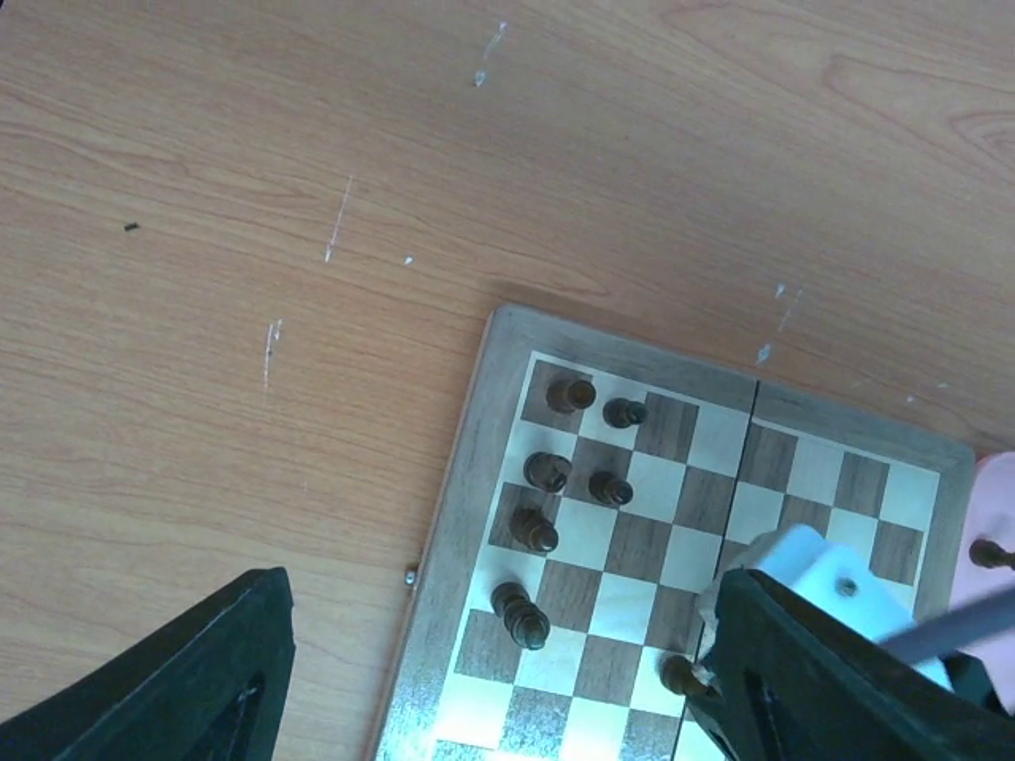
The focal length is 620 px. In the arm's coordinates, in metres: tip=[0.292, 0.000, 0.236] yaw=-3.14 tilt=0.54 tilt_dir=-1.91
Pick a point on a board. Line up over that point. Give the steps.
Board: pixel (727, 463)
Where the gripper would land: (418, 482)
Offset right in the picture ≈ 0.156 m
Offset up in the picture ≈ 0.010 m
Picture right, in the arm's axes = (cos(yaw), sin(yaw)) = (cos(-3.14), sin(-3.14)) = (-1.000, -0.002)
Picture up, in the arm's axes = (-sin(yaw), cos(yaw)) = (0.002, -1.000)
Move = offset right × picture right + offset up × picture up = 0.156 × (-1.000, -0.002) + 0.010 × (0.002, -1.000) = (-0.156, -0.010) m
New position = tip + move = (0.292, 0.000) + (-0.156, -0.010) = (0.136, -0.010) m
Distance to move = √((-0.156)² + (-0.010)²) = 0.156 m
Already lined up (within 0.02 m)? 0.156 ≥ 0.02, so no
